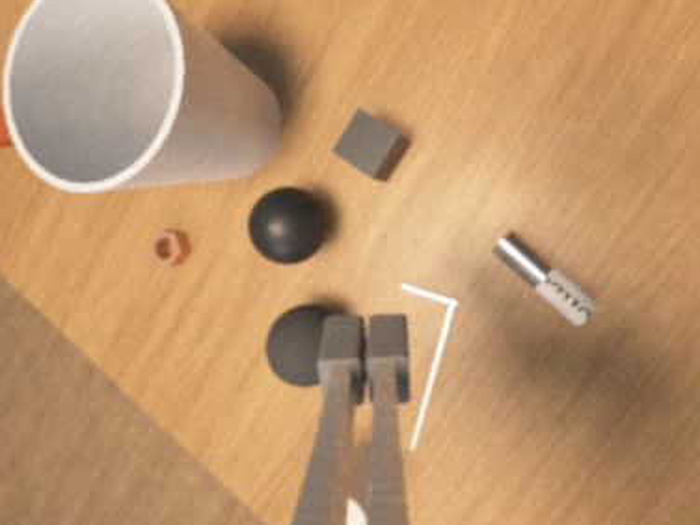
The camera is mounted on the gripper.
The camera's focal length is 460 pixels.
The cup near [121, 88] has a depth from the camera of 23.5 cm.
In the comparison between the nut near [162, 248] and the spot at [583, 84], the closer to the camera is the spot at [583, 84].
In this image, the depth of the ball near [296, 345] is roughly 21.9 cm.
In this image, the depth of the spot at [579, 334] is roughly 20.9 cm.
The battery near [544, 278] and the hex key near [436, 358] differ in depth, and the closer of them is the battery.
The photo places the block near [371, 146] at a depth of 21.2 cm.
